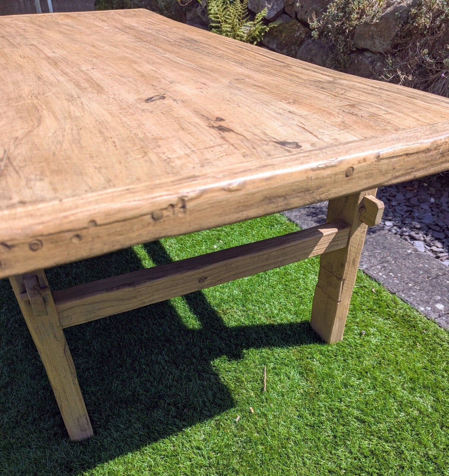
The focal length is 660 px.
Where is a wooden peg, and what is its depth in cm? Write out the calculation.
Location: (371, 210)
Endpoints: (371, 195), (371, 226)
Apparent size = 226 - 195 = 31 px
Physical size ~ 6.7 cm
Depth = focal length * physical size / apparent size = 660 * 6.7 / 31 = 142.6 cm
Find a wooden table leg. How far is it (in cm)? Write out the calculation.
Location: (52, 350)
Endpoints: (26, 274), (83, 438)
Apparent size = sqrt((83 - 26)**2 + (438 - 274)**2) = 174 px
Physical size ~ 34.8 cm
Depth = focal length * physical size / apparent size = 660 * 34.8 / 174 = 132.0 cm
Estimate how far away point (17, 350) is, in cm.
172.3
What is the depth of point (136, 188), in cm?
98.6
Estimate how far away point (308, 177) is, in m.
1.05
